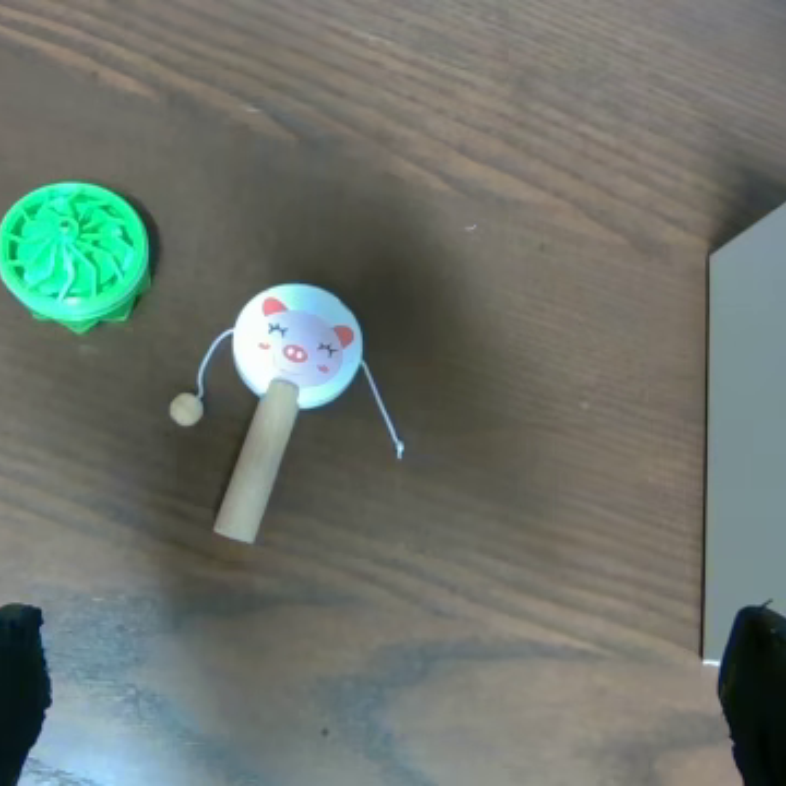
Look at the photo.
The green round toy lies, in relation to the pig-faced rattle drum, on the left side of it in the image.
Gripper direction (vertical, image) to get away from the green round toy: down.
